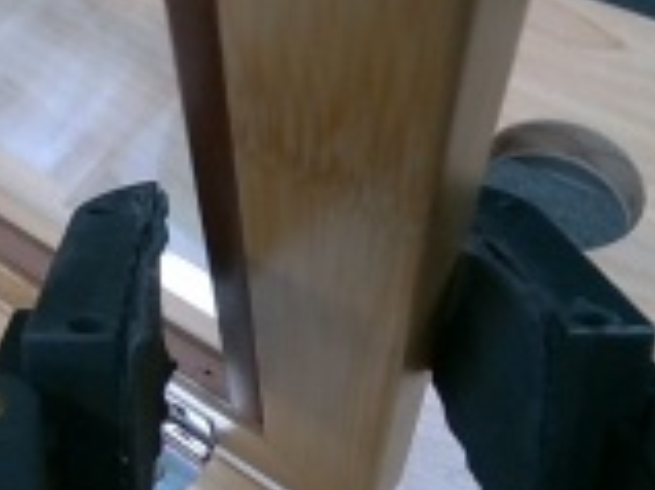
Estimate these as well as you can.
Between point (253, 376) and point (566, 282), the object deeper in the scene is point (253, 376).
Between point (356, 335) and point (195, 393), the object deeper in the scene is point (195, 393).
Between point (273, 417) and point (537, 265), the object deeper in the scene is point (273, 417).
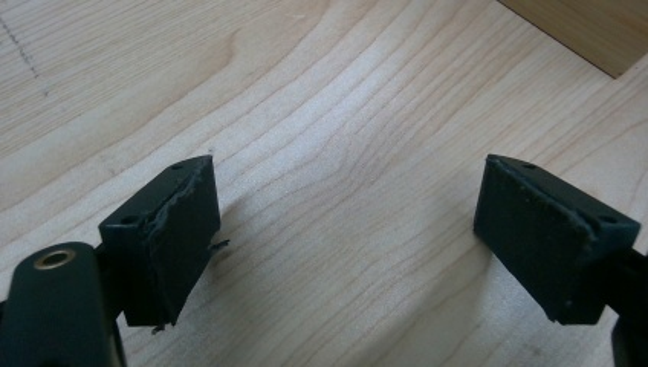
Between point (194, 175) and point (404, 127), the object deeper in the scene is point (404, 127).
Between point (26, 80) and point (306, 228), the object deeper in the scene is point (26, 80).
